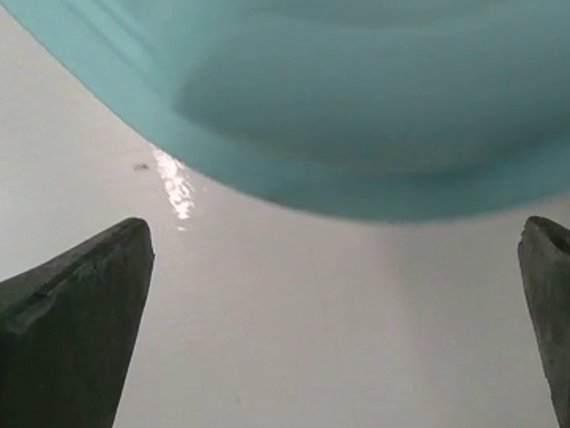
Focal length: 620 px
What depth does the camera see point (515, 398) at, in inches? 9.5 inches
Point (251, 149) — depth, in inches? 4.6 inches
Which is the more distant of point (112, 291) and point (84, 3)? point (112, 291)
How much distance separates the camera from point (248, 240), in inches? 9.3 inches
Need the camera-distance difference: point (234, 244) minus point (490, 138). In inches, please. 5.5 inches
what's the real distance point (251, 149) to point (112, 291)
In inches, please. 1.6 inches
